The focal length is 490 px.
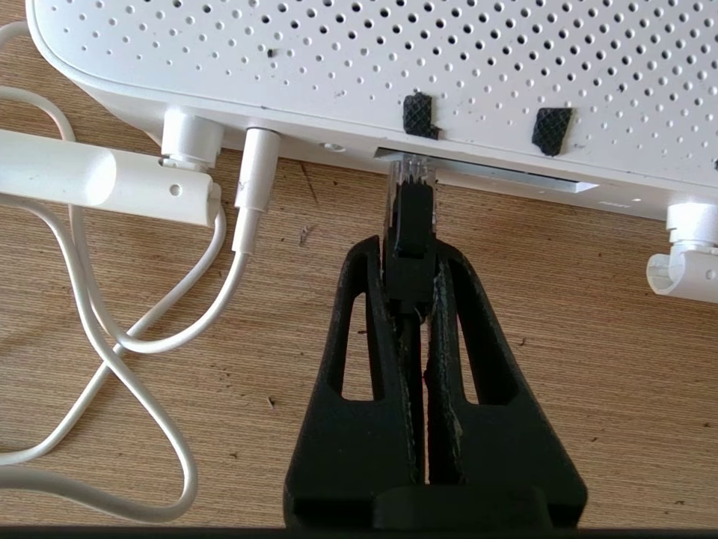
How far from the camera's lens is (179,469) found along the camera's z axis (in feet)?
0.52

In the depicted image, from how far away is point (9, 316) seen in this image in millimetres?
156

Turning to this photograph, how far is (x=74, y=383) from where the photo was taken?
15.7 centimetres

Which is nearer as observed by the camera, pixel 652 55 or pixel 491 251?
pixel 652 55

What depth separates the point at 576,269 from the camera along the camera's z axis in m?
0.17

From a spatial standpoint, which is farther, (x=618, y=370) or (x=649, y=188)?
(x=618, y=370)

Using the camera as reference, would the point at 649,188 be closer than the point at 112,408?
Yes

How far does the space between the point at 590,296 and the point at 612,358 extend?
0.02 meters

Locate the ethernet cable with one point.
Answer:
(410,224)

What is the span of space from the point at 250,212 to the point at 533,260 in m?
0.10

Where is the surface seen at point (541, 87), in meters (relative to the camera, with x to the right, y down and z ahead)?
(0.047, -0.047, 0.127)

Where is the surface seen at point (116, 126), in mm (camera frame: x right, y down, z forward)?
(-78, -46, 159)

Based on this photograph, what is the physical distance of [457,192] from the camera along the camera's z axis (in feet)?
0.56

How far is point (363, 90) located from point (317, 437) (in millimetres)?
85

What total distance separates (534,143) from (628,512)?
137 millimetres

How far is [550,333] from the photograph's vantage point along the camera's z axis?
0.17 meters

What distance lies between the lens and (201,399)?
0.16 metres

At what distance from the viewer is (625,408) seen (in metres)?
0.17
